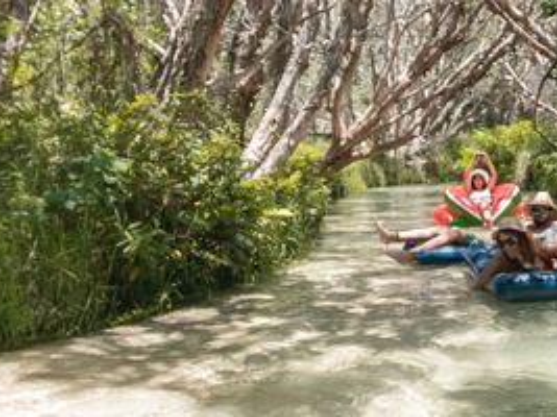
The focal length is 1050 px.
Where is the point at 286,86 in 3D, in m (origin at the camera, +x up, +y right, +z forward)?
(1.18, 0.10, 10.31)

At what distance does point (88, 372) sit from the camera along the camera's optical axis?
531cm

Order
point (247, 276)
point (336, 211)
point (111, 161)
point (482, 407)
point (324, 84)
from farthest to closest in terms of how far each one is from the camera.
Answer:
point (336, 211) > point (324, 84) > point (247, 276) > point (111, 161) > point (482, 407)

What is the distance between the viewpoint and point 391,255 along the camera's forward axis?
9.59 metres

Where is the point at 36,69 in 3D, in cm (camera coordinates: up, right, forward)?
(110, -187, 881)

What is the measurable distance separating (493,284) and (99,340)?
2853 millimetres

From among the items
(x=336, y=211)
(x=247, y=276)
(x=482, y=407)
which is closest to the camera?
(x=482, y=407)

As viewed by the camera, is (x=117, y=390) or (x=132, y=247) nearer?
(x=117, y=390)

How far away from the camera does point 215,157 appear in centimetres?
773

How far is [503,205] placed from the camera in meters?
9.59

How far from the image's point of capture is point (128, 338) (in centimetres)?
620

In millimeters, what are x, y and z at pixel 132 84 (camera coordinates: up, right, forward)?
(1054, -1200, 9276)

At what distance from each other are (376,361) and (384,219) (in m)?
10.0

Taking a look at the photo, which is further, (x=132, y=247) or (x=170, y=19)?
(x=170, y=19)

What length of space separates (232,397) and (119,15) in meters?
4.96

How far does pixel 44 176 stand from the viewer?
6524 mm

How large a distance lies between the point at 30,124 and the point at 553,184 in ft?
41.1

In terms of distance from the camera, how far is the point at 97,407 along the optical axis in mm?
4633

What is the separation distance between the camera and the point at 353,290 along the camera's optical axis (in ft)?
26.2

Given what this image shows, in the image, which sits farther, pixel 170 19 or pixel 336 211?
pixel 336 211

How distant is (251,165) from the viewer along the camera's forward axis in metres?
8.88

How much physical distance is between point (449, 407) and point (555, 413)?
47 cm

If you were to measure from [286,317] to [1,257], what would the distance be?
1.74m
